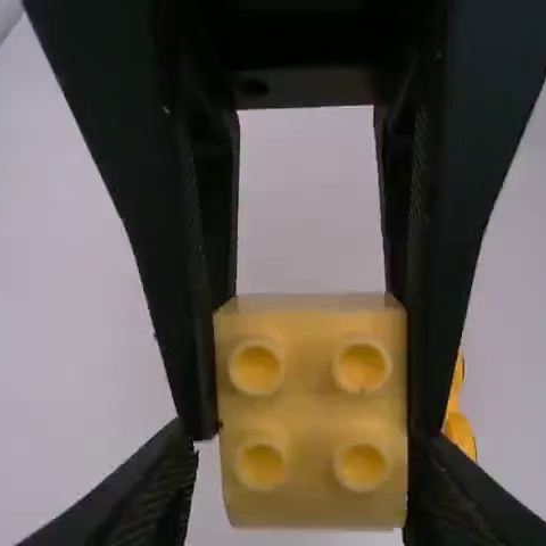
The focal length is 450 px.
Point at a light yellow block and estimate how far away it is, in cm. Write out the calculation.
Pixel: (311, 366)
Endpoints: (219, 412), (405, 411)
Span in pixels = √((405 − 219)² + (412 − 411)²) = 186 px
Actual span ≈ 3.1 cm
Depth = focal length × actual span ÷ span in pixels = 450 × 3.1 ÷ 186 = 7.5 cm
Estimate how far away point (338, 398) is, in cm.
7.2
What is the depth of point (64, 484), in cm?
26.4
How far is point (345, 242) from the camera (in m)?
0.345
